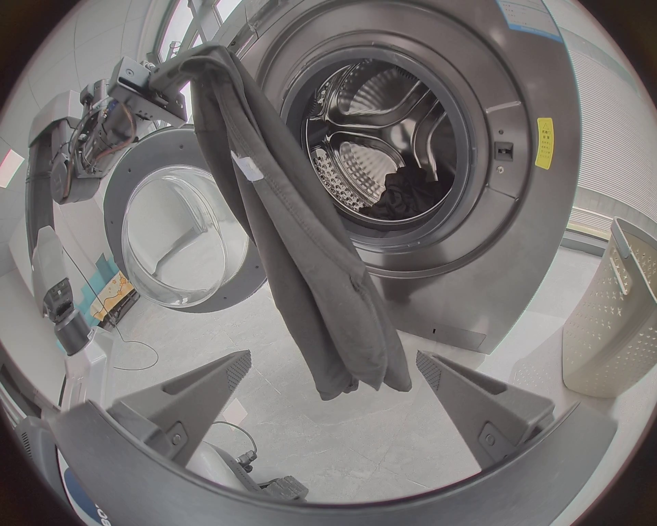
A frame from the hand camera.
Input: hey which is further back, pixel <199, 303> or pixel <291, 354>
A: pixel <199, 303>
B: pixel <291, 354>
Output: B
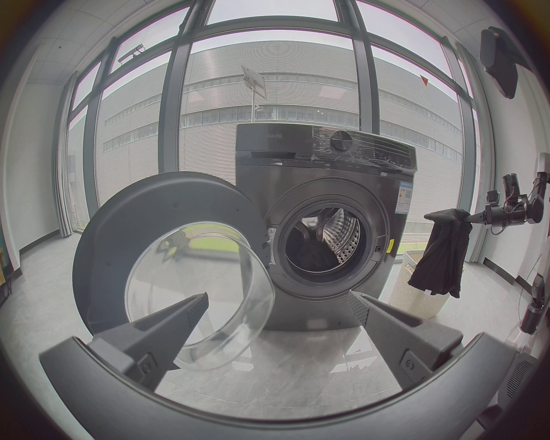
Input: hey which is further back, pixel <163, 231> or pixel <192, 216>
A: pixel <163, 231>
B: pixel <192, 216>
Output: B
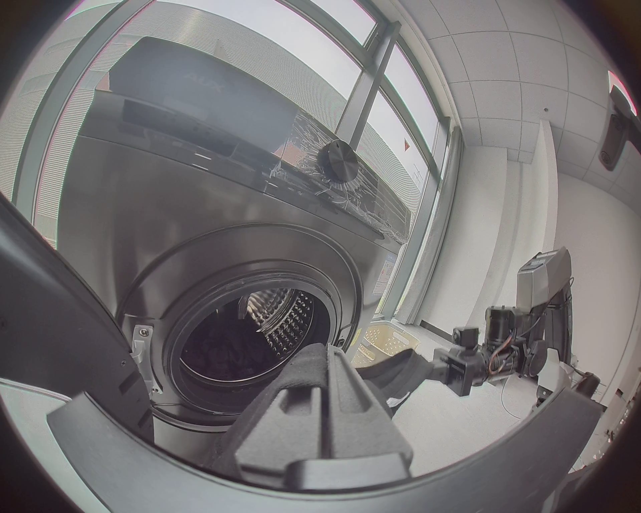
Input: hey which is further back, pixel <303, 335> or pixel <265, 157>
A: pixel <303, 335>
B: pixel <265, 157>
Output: A
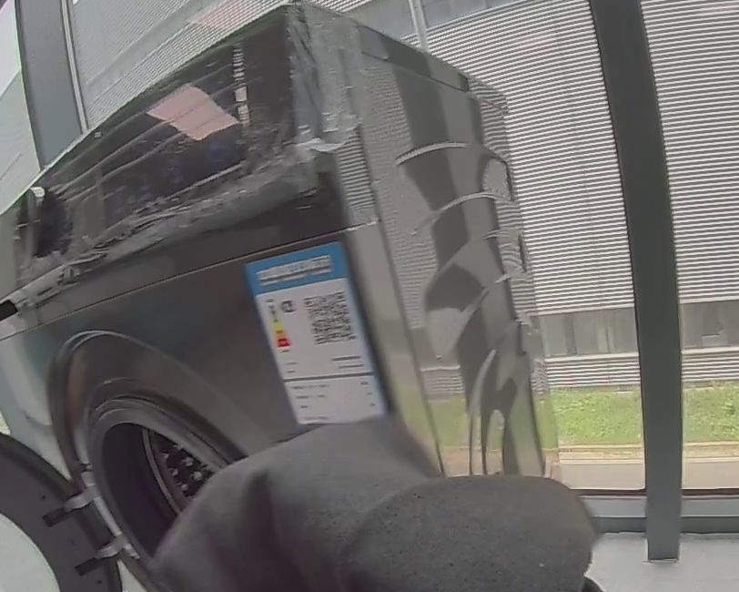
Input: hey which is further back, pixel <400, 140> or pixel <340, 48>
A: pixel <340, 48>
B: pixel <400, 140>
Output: B
